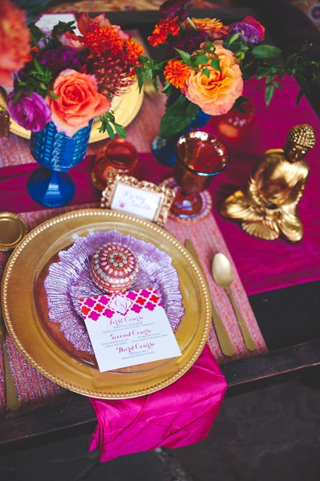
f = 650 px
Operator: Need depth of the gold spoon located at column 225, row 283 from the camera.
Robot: Approx. 1132 millimetres
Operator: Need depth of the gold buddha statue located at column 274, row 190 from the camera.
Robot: Approx. 1206 millimetres
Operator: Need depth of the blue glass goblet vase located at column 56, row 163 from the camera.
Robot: Approx. 1020 millimetres
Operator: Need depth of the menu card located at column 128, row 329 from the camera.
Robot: Approx. 1003 millimetres
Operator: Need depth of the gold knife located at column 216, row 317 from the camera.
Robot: Approx. 1093 millimetres
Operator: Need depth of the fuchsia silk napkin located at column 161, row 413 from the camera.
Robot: Approx. 986 millimetres
